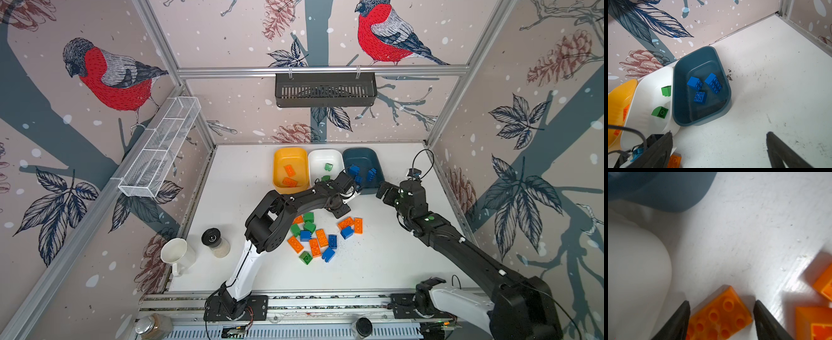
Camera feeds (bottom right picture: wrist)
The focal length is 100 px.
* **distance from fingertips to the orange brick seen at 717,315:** 0.7 centimeters.
